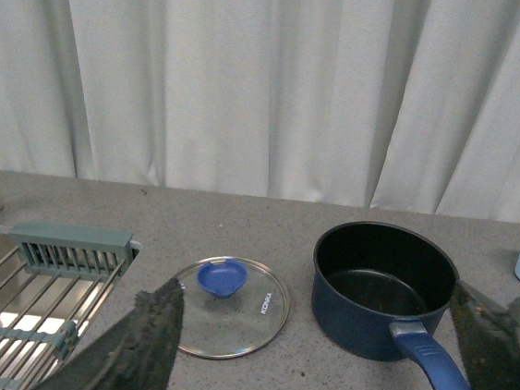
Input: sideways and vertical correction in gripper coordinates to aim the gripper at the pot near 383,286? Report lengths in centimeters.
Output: 13.9 right, 27.0 down
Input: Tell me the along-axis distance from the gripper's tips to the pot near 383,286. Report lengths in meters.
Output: 0.331
